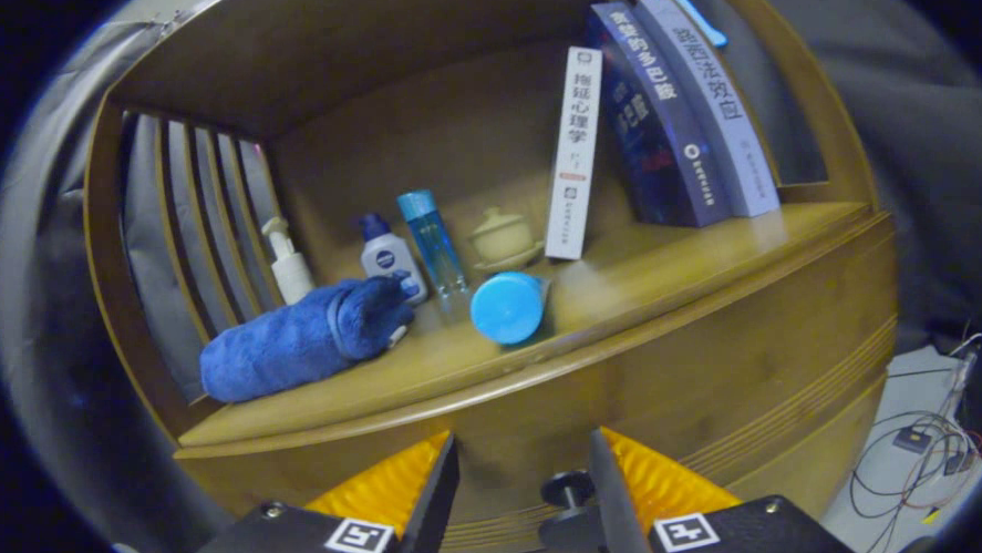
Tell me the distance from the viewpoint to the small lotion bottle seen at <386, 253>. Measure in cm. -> Looks like 40.8 cm.
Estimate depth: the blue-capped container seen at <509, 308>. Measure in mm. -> Close to 144 mm.
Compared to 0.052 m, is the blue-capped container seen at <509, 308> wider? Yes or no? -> No
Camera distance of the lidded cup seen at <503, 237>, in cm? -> It's about 37.6 cm away.
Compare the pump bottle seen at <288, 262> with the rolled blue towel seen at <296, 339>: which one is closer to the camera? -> That would be the rolled blue towel.
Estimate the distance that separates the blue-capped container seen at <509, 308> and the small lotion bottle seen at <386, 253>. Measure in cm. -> Best guess: 31.6 cm.
